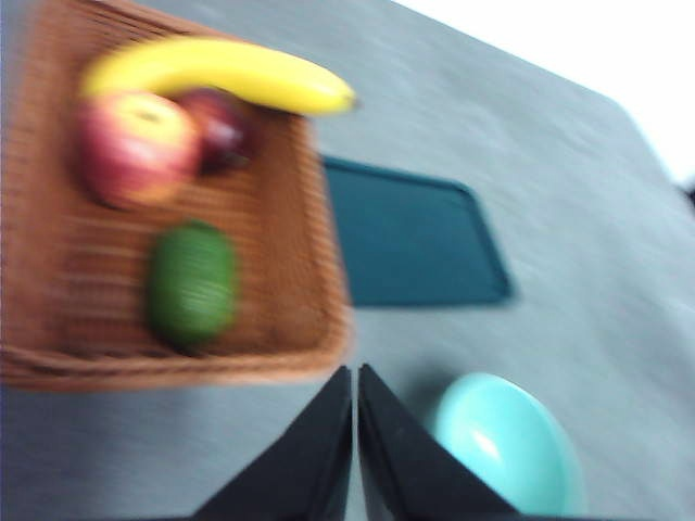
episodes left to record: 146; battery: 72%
- Find the real distance, not the image one, between the avocado at (191,287) and the wicker basket at (292,239). Tell me briefly.
- Straight line: 3.6 inches.
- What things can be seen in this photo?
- A brown basket holding a banana, a red and yellow fruit, a dark red fruit and a green fruit, plus a dark teal tray, a turquoise bowl-like object and black gripper fingers on a grey surface.
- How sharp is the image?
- Blurry, especially towards the edges.
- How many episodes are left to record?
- 146 episodes
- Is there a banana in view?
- Yes, there is a yellow banana in view.
